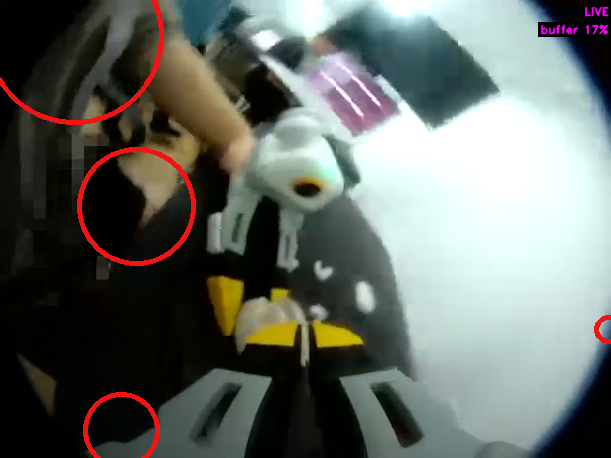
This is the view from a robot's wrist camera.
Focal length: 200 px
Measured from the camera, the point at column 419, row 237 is 76.5 cm away.
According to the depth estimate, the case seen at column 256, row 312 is 14.2 cm from the camera.
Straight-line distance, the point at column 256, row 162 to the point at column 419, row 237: 80.4 cm.
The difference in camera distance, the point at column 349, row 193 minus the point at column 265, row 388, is 135.5 cm.
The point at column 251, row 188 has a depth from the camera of 17.3 cm.
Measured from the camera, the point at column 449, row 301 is 51.1 cm away.
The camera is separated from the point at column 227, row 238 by 15.1 cm.
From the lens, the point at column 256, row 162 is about 15.9 cm away.
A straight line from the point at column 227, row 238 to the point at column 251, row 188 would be 5.0 cm long.
